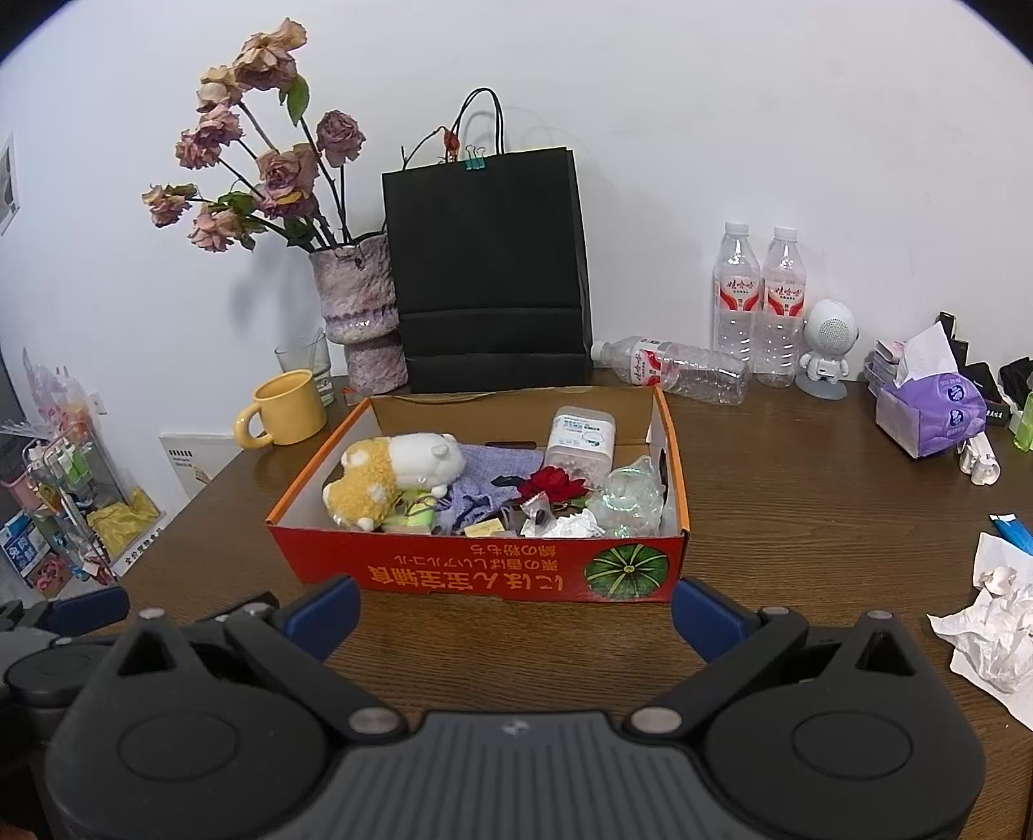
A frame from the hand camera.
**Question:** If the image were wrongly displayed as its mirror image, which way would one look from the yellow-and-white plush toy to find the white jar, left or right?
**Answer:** left

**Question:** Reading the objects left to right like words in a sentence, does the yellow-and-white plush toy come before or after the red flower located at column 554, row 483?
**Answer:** before

